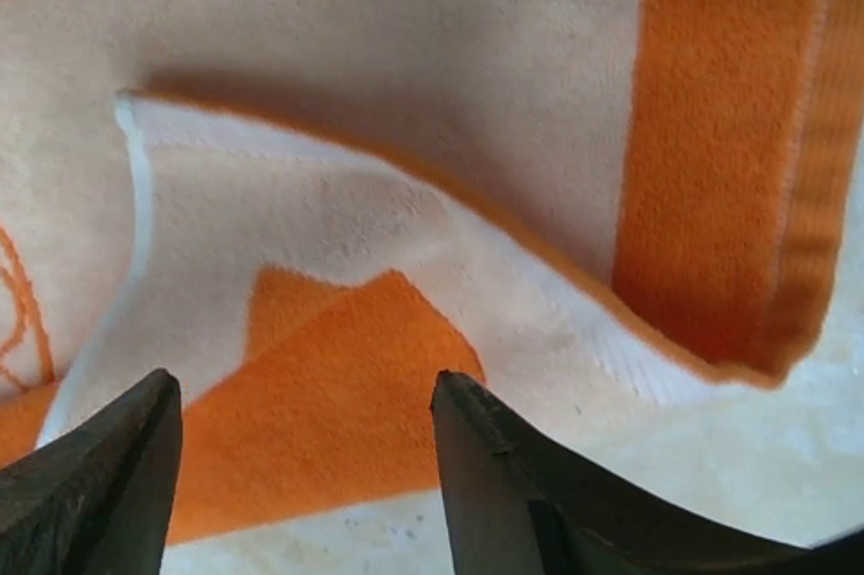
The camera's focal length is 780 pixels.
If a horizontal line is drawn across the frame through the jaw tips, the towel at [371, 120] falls above it.
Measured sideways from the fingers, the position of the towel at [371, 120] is 1.5 cm to the right.
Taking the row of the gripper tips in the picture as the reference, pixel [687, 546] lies below it.
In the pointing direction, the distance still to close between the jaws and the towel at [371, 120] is 8.9 cm.
